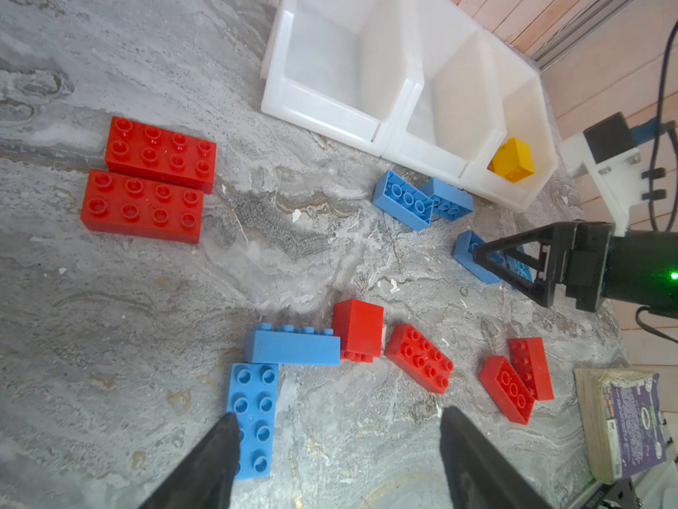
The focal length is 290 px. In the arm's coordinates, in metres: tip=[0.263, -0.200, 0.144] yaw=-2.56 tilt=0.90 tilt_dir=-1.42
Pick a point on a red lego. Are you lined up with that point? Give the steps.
Red lego: at (149, 152)
Spot straight below the gripper: (256, 397)
Offset right in the image: about -0.086 m
Offset up in the image: about 0.145 m
Image right, in the arm's axes = (cos(yaw), sin(yaw)) = (cos(-2.56), sin(-2.56)) = (-0.836, -0.549)
Image up, in the arm's axes = (-sin(yaw), cos(yaw)) = (0.549, -0.836)
Move = offset right * image right + offset up * image up = -0.086 * (-0.836, -0.549) + 0.145 * (0.549, -0.836) = (0.152, -0.074) m
Target = tip + move = (0.263, -0.200) + (0.152, -0.074) = (0.415, -0.274) m
Distance to move = sqrt(0.152^2 + (-0.074)^2) = 0.169 m
Lined up (within 0.02 m)? 0.169 >= 0.02, so no
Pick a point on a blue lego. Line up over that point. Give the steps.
Blue lego: at (398, 197)
Spot straight below the gripper: (256, 397)
Offset right in the image: about 0.126 m
Offset up in the image: about 0.171 m
Image right, in the arm's axes = (cos(yaw), sin(yaw)) = (cos(-2.56), sin(-2.56)) = (-0.836, -0.549)
Image up, in the arm's axes = (-sin(yaw), cos(yaw)) = (0.549, -0.836)
Move = offset right * image right + offset up * image up = 0.126 * (-0.836, -0.549) + 0.171 * (0.549, -0.836) = (-0.011, -0.212) m
Target = tip + move = (0.263, -0.200) + (-0.011, -0.212) = (0.252, -0.412) m
Distance to move = sqrt((-0.011)^2 + (-0.212)^2) = 0.212 m
Already lined up (within 0.02 m)? 0.212 >= 0.02, so no
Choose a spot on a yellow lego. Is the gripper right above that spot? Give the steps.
Yellow lego: at (511, 165)
Spot straight below the gripper: (256, 397)
Offset right in the image: about 0.279 m
Offset up in the image: about 0.237 m
Image right, in the arm's axes = (cos(yaw), sin(yaw)) = (cos(-2.56), sin(-2.56)) = (-0.836, -0.549)
Image up, in the arm's axes = (-sin(yaw), cos(yaw)) = (0.549, -0.836)
Move = offset right * image right + offset up * image up = 0.279 * (-0.836, -0.549) + 0.237 * (0.549, -0.836) = (-0.103, -0.351) m
Target = tip + move = (0.263, -0.200) + (-0.103, -0.351) = (0.160, -0.551) m
Distance to move = sqrt((-0.103)^2 + (-0.351)^2) = 0.366 m
Lined up (within 0.02 m)? 0.366 >= 0.02, so no
